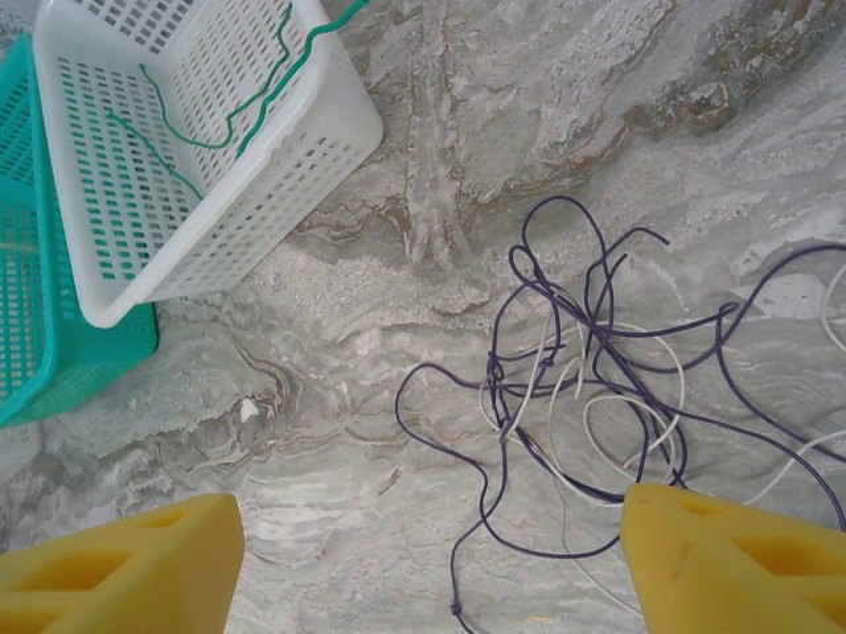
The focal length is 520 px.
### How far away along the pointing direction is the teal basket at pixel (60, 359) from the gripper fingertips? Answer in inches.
About 10.8 inches

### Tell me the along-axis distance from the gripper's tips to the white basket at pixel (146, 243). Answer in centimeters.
About 32.7 centimeters

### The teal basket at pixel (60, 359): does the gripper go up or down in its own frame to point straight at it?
Down

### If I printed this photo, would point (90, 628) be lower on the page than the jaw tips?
Yes

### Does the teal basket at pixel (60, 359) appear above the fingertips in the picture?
Yes

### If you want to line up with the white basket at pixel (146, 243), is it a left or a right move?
Left

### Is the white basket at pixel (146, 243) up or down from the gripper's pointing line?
Down

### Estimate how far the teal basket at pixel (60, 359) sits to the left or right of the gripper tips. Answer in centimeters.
Left by 28.1 centimeters

